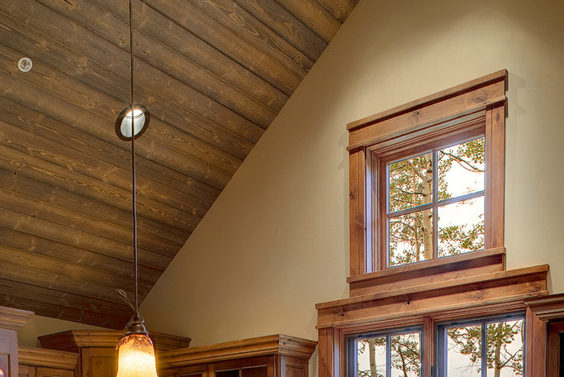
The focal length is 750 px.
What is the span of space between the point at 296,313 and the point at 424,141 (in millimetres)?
1333

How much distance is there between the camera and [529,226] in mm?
3742

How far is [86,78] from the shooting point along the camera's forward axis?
418cm

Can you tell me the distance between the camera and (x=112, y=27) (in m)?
4.04

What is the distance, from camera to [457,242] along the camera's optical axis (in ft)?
13.4

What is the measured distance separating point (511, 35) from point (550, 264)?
3.98 ft

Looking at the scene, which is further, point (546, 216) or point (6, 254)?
point (6, 254)

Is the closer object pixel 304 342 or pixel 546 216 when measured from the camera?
pixel 546 216

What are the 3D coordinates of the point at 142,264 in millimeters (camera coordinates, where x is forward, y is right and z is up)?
(5424, -1013, -554)

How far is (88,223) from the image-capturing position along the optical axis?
4863 millimetres

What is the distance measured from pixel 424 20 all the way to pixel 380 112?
1.90 ft

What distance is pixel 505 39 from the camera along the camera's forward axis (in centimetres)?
399

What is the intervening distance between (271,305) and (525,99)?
80.3 inches

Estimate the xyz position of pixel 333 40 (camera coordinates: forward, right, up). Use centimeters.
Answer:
(481, 33, 94)

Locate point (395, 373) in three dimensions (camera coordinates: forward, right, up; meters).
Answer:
(4.20, 0.63, -1.03)

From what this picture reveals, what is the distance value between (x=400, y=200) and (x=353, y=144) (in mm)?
445

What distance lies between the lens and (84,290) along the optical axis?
17.2 ft

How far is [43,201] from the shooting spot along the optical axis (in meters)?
4.55

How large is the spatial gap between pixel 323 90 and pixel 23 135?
1852 mm

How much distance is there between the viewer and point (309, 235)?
4.71m
